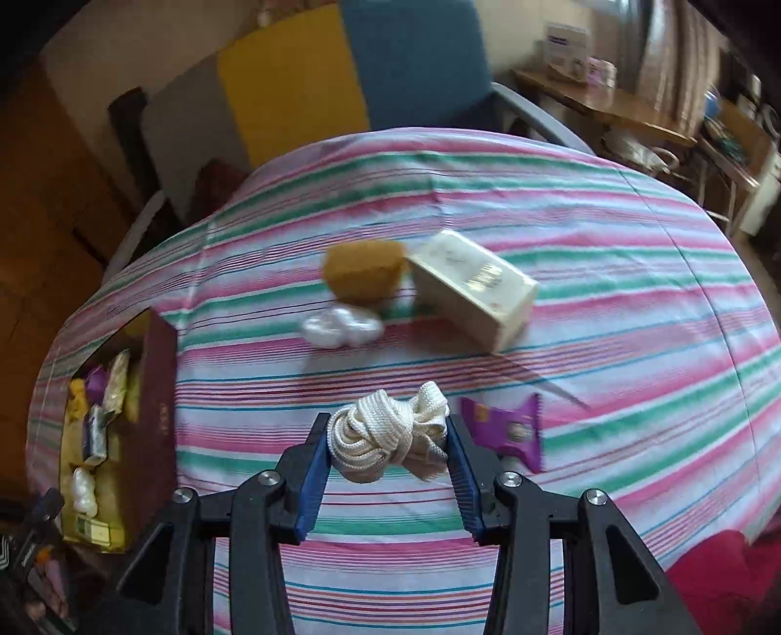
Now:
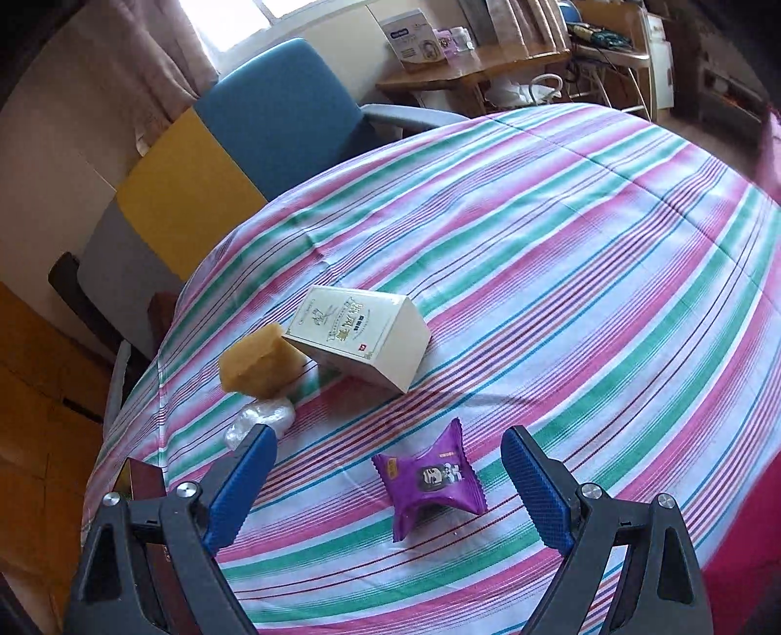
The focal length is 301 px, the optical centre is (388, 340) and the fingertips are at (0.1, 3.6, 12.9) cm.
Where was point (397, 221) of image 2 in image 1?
[517, 209]
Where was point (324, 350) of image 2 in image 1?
[454, 290]
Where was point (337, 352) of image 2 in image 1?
[468, 297]
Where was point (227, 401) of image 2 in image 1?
[295, 289]
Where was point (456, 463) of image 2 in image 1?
[532, 427]
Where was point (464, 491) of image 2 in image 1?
[533, 451]
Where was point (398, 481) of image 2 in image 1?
[487, 424]
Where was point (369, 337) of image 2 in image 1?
[503, 299]
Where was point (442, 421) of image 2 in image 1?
[519, 391]
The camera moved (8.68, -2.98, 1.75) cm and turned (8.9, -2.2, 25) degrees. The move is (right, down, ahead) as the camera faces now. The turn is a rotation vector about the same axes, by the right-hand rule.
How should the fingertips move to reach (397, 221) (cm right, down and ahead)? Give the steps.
Same point in image 1: (517, 209)
Lens distortion: too large to triangulate
Depth by eye ≈ 31.6 cm
Right of the camera ≈ 1.0 cm
Down from the camera ≈ -13.4 cm
From the fingertips = (right, down, depth) - fingertips = (1.0, -13.4, 31.6) - (0.1, 3.6, 12.9) = (0.9, -17.0, 18.7) cm
Between the fingers? no
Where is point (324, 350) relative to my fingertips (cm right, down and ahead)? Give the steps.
Same point in image 1: (454, 290)
Lens distortion: small
With the camera's turn undone = (454, 290) rotated by (-8.9, 2.2, -25) degrees = (447, 310)
Shift in x = 447 - 324 = 123 px
Pixels from centre = 447 - 388 = 59 px
Depth = (focal length · move right - pixels from centre · move ahead) / shift = (301 · 8.68 - 59 · 1.75) / 123 = (2612.68 - 103.25) / 123 = 2509.43 / 123 = 20.4 cm
Right of the camera = (x - centre x) · depth / focal length = (324 - 388) · 20.4 / 301 = -4.3 cm
Down from the camera = (y - centre y) · depth / focal length = (350 - 340) · 20.4 / 301 = 0.7 cm
From the fingertips = (right, down, depth) - fingertips = (-4.3, 0.7, 20.4) - (0.1, 3.6, 12.9) = (-4.4, -2.9, 7.5) cm
Between the fingers? no
